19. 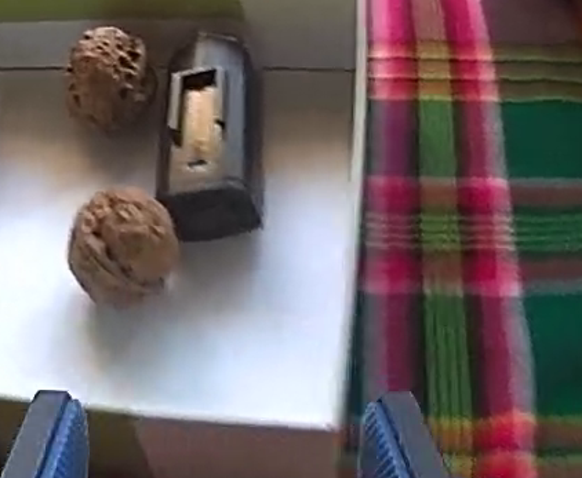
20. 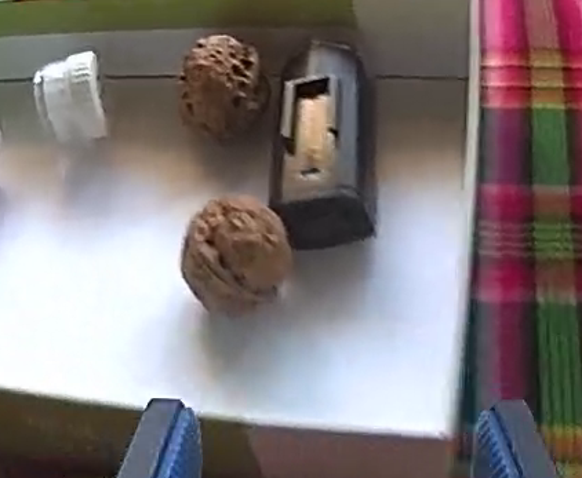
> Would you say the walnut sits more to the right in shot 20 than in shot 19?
Yes.
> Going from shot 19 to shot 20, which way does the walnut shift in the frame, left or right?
Right.
